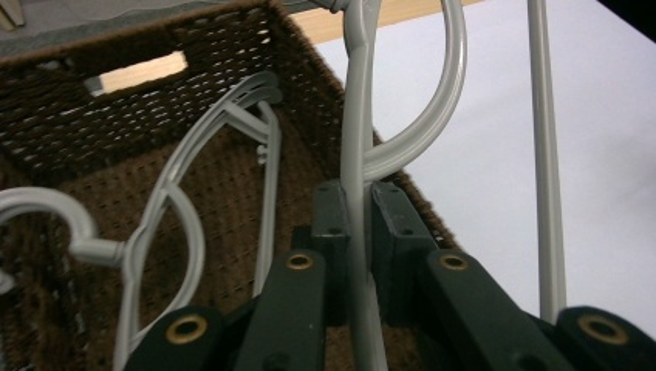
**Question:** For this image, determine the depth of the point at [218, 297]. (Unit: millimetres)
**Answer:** That's 277 mm.

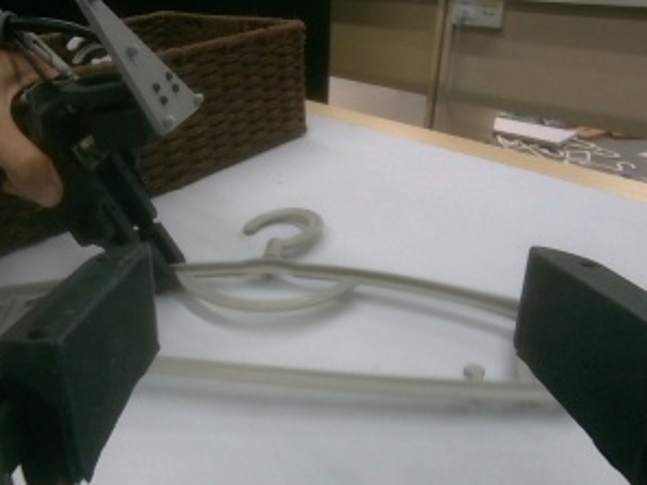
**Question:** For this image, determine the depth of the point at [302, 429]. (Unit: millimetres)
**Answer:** That's 228 mm.

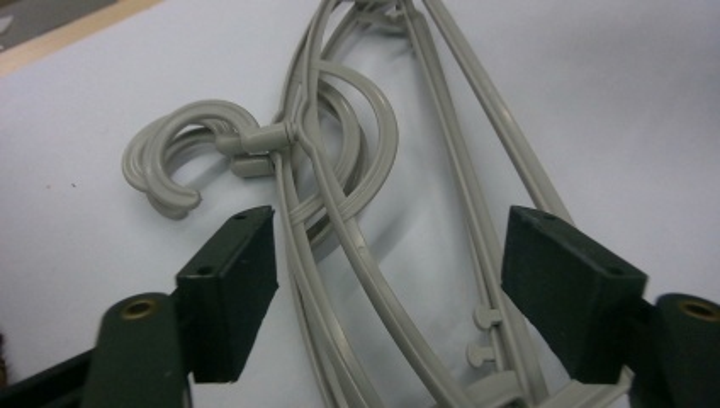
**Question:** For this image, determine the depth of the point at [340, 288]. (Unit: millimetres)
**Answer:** That's 176 mm.

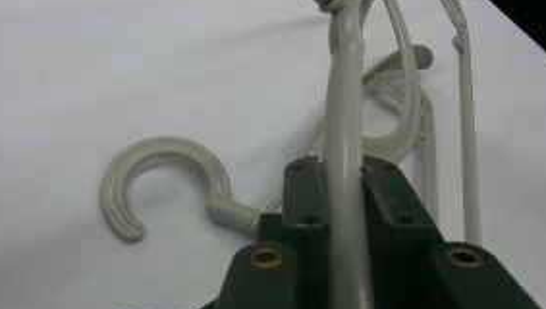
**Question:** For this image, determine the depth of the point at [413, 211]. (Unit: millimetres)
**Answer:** That's 80 mm.

